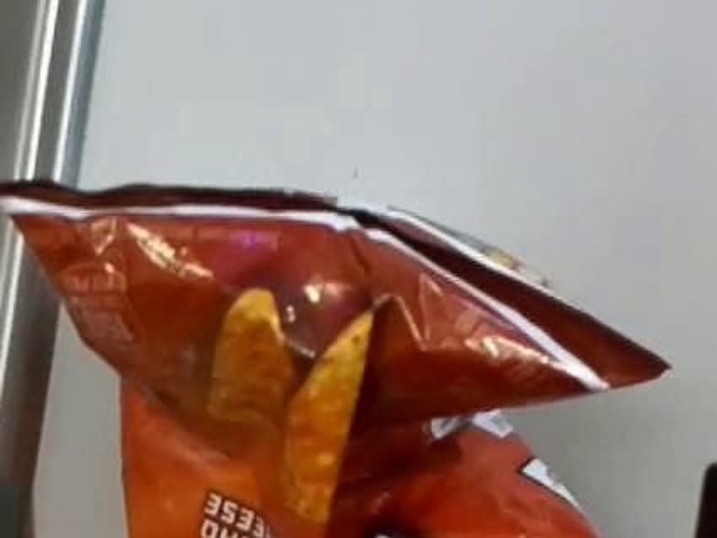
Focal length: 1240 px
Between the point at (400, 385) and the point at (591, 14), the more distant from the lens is the point at (591, 14).
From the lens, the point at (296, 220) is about 241mm away.
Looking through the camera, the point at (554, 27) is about 284mm away.
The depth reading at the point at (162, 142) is 279mm.
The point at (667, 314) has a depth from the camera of 300mm.
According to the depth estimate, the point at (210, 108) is 279mm from the camera.
